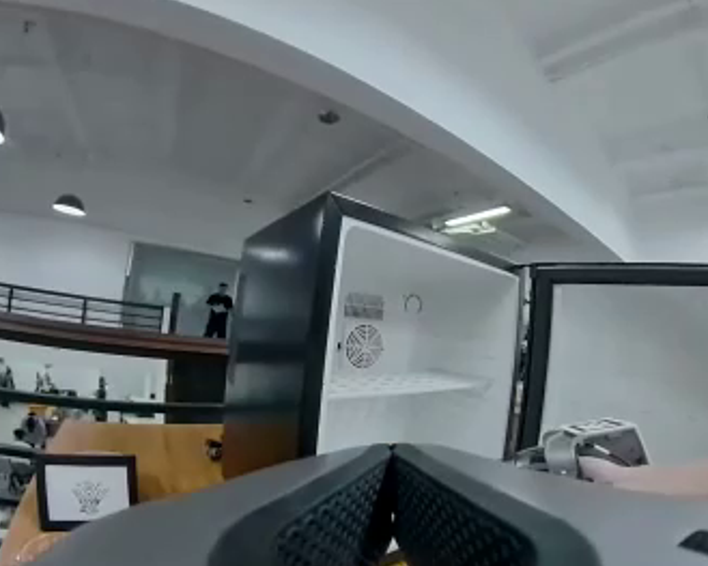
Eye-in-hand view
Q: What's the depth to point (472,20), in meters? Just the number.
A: 1.854
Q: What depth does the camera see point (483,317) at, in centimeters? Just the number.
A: 58.7
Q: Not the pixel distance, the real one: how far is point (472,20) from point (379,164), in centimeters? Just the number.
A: 210.6
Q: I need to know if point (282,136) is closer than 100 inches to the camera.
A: No.
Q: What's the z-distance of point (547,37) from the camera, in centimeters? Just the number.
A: 209.7
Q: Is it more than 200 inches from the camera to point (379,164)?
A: No.
